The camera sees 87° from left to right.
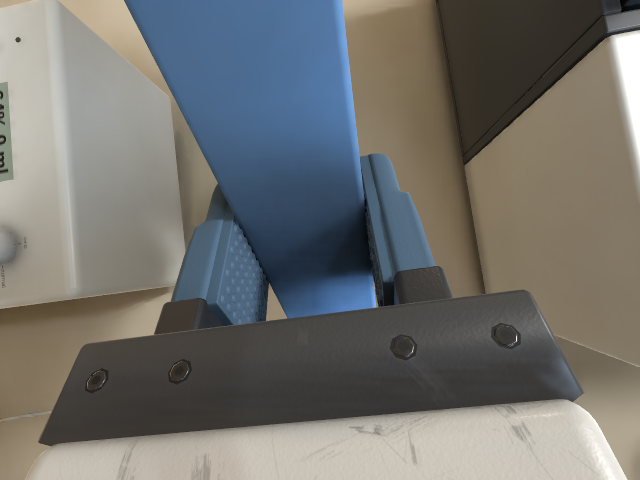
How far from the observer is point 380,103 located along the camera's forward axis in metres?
0.60

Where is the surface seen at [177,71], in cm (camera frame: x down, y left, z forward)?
(-3.5, 3.0, 7.1)

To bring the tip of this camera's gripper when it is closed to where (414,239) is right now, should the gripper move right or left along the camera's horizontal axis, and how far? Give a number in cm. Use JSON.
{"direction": "right", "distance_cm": 2.8}

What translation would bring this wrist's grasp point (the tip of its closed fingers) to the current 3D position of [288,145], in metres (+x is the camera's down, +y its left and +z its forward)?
(-0.011, 0.004, -0.046)

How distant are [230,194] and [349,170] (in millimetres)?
34

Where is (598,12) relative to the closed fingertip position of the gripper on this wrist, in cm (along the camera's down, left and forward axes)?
(-15.4, -20.9, 11.8)

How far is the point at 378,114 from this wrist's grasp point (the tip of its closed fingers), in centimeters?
52.9

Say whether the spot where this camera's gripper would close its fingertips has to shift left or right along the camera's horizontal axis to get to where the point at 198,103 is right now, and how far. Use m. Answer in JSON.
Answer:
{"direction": "left", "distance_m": 0.023}

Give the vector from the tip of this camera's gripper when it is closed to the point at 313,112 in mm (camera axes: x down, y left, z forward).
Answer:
(-16, -2, -52)

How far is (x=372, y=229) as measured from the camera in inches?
3.59

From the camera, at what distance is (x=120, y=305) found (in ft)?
2.09

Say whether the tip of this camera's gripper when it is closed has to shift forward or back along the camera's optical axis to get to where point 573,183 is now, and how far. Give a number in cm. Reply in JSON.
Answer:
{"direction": "forward", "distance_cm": 17.2}

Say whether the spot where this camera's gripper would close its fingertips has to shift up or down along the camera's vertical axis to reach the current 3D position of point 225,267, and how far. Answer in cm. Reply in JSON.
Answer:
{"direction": "down", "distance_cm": 2.1}

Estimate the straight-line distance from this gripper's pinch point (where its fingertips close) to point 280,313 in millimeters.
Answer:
497

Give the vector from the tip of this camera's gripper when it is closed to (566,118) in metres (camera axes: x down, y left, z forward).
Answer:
(-0.095, -0.223, 0.169)

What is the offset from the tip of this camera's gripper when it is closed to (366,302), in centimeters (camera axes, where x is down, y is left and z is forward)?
(4.0, -2.3, 1.1)

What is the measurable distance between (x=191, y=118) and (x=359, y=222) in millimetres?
55

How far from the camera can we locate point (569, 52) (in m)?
0.28

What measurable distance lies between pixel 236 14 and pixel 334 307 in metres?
0.11

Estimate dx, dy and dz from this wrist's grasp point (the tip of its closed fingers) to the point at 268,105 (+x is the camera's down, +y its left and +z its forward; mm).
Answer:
(-17, 8, -54)
